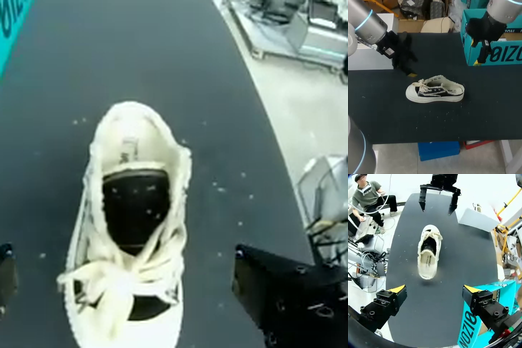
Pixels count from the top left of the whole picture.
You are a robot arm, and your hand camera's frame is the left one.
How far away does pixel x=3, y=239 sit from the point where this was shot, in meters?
0.260m
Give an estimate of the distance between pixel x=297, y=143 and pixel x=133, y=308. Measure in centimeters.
148.6cm
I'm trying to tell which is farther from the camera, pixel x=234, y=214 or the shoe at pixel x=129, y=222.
pixel x=234, y=214
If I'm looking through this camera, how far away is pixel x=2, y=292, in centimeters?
8.3cm
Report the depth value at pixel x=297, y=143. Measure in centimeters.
151.1cm
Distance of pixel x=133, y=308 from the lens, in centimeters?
21.7cm
